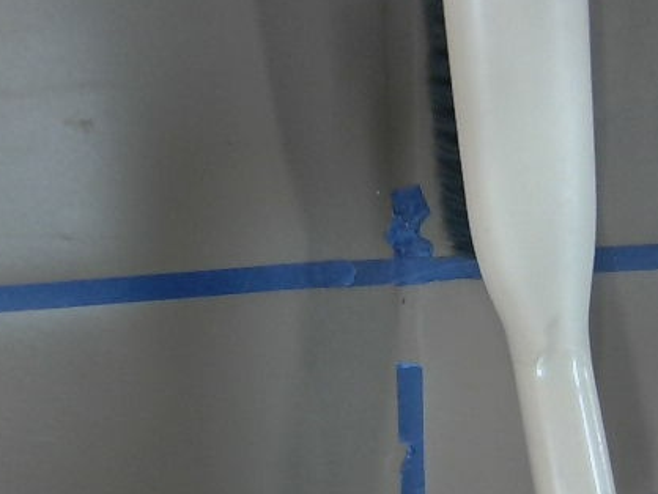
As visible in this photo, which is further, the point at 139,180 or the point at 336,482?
the point at 336,482

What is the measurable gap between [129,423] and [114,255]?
6.8 centimetres

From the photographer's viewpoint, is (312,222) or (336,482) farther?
(336,482)

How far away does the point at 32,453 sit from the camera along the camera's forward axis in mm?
289

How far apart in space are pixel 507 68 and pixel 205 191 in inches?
4.58

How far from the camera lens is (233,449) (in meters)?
0.290

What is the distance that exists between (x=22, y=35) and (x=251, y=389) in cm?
14.9

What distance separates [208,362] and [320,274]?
0.181ft

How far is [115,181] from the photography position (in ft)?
0.858

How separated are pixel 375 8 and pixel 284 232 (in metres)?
0.084

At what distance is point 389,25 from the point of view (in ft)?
0.815

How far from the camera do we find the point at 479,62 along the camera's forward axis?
202 millimetres

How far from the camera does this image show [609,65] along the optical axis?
0.253 m

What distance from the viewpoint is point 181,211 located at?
0.867ft

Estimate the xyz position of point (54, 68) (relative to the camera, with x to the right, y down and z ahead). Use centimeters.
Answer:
(-9.2, -6.0, 25.1)

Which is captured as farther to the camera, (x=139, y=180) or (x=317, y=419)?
(x=317, y=419)

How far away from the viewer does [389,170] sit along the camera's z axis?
10.30 inches

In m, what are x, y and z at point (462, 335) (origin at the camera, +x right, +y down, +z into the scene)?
(0.051, 0.034, 0.279)

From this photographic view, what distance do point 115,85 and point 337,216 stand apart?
88 mm

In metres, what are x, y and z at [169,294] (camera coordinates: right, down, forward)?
(-0.059, 0.018, 0.272)

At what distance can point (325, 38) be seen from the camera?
0.818 ft
